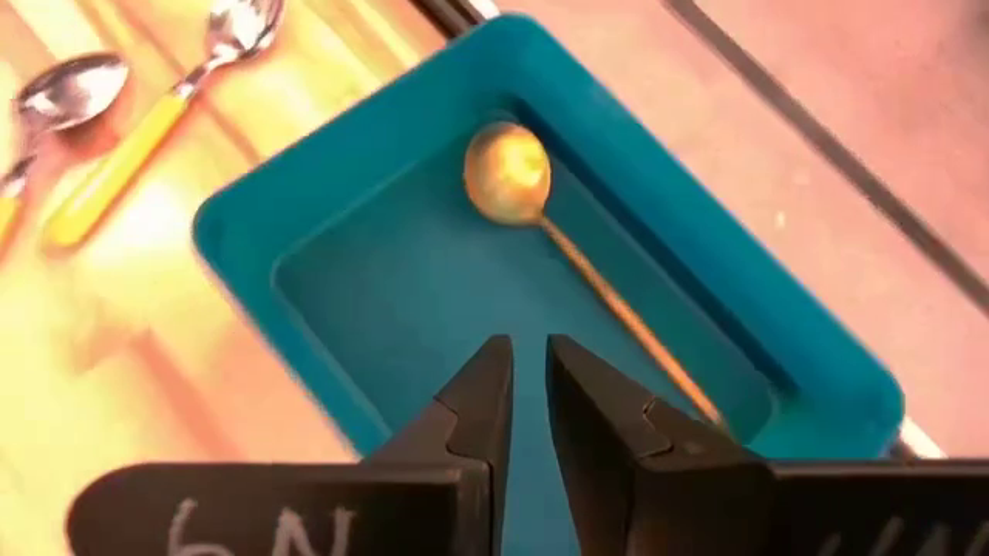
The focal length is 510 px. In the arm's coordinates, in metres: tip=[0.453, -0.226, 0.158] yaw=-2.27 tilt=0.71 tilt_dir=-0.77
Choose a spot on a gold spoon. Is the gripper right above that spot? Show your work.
Gold spoon: at (506, 167)
Spot straight below the gripper: (494, 415)
Offset right in the image: about 0.004 m
Offset up in the image: about 0.122 m
Image right, in the arm's axes = (cos(yaw), sin(yaw)) = (cos(-2.27), sin(-2.27)) = (-0.644, -0.765)
Image up, in the arm's axes = (-sin(yaw), cos(yaw)) = (0.765, -0.644)
Move = offset right * image right + offset up * image up = 0.004 * (-0.644, -0.765) + 0.122 * (0.765, -0.644) = (0.091, -0.082) m
Goal = tip + move = (0.453, -0.226) + (0.091, -0.082) = (0.544, -0.308) m
Distance to move = sqrt(0.091^2 + (-0.082)^2) = 0.122 m
Lined up (within 0.02 m)? 0.122 >= 0.02, so no
